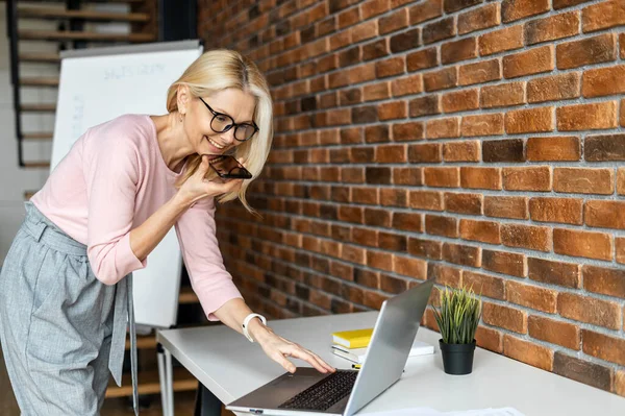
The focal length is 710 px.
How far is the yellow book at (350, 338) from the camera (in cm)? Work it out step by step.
Edge pixels: (332, 340), (371, 337)
Physical span ≈ 10.2 cm
Span in pixels = √((371 − 332)² + (340 − 337)²) = 39 px
Distance from the camera = focal length × physical span / span in pixels = 710 × 10.2 / 39 = 185.7 cm
